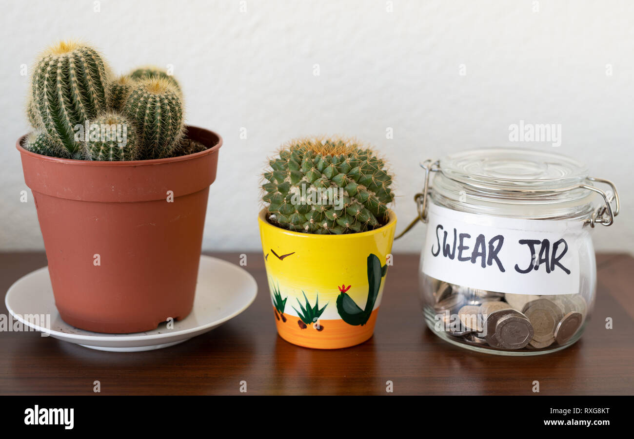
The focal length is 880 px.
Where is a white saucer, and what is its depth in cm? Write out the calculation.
Location: (204, 316)
Edges: (14, 316), (253, 299)
Span in pixels = √((253 - 14)² + (316 - 299)²) = 240 px
Real span ≈ 16.2 cm
Distance = focal length × real span / span in pixels = 880 × 16.2 / 240 = 59.4 cm
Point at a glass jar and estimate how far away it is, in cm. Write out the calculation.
Location: (509, 249)
Edges: (498, 353), (521, 150)
Span in pixels = √((521 - 498)² + (353 - 150)²) = 204 px
Real span ≈ 13.1 cm
Distance = focal length × real span / span in pixels = 880 × 13.1 / 204 = 56.5 cm
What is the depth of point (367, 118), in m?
0.720
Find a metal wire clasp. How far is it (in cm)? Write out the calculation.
Location: (422, 196)
Edges: (398, 238), (433, 161)
Span in pixels = √((433 - 398)² + (238 - 161)²) = 85 px
Real span ≈ 6.0 cm
Distance = focal length × real span / span in pixels = 880 × 6.0 / 85 = 62.1 cm
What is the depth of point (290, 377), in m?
0.539
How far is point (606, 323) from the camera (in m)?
0.617
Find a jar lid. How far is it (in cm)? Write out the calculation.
Location: (513, 170)
Edges: (441, 166), (587, 173)
Span in pixels = √((587 - 441)² + (173 - 166)²) = 146 px
Real span ≈ 9.8 cm
Distance = focal length × real span / span in pixels = 880 × 9.8 / 146 = 59.1 cm
